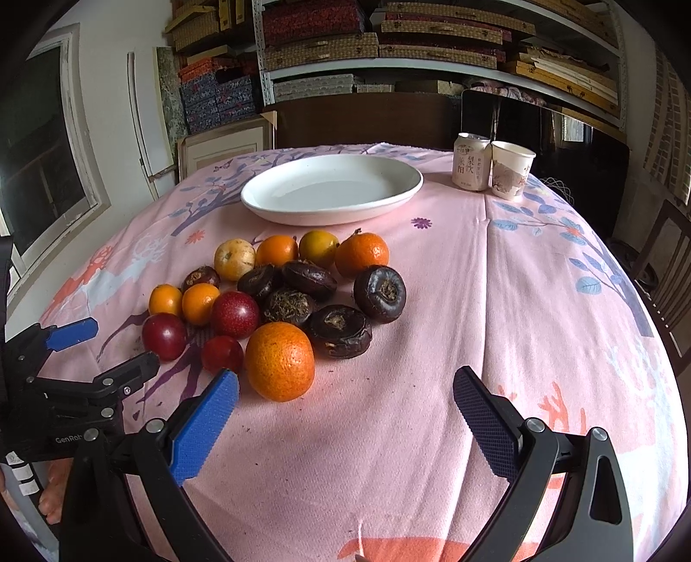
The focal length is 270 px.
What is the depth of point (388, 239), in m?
0.28
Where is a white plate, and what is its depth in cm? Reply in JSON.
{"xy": [333, 215], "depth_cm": 26.5}
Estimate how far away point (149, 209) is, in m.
0.43
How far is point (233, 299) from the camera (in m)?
0.18
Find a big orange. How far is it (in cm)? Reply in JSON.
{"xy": [280, 361], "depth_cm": 13.3}
